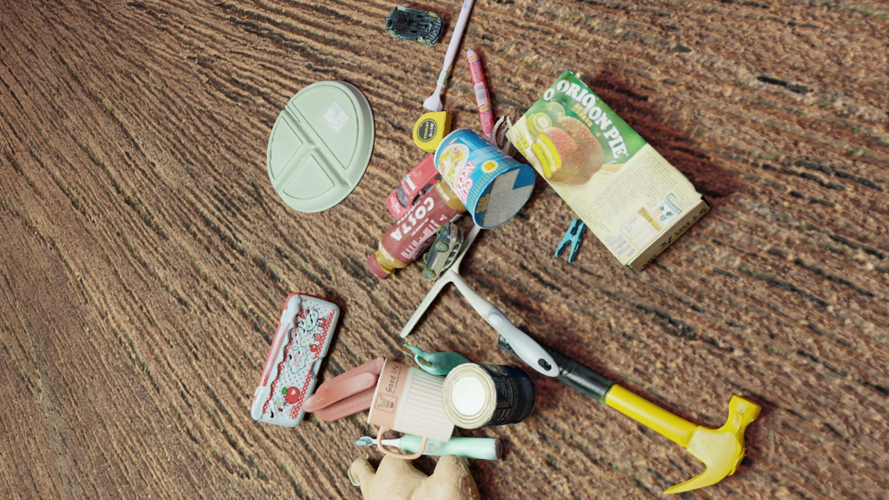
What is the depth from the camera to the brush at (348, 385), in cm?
91.0
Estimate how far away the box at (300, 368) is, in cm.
96.1
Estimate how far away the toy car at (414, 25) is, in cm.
98.1
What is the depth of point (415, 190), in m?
0.898
